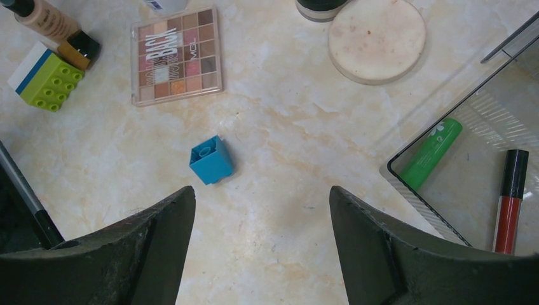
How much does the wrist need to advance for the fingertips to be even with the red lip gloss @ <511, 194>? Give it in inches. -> 1.3in
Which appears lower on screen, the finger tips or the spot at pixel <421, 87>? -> the finger tips
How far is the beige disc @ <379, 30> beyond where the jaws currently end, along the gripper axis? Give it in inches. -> 6.9in
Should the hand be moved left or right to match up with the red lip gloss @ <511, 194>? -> right
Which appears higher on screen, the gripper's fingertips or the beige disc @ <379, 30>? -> the beige disc @ <379, 30>
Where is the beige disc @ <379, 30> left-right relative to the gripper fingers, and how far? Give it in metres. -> right: 0.108m
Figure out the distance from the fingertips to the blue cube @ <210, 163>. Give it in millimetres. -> 122mm
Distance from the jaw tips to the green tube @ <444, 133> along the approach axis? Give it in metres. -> 0.076m
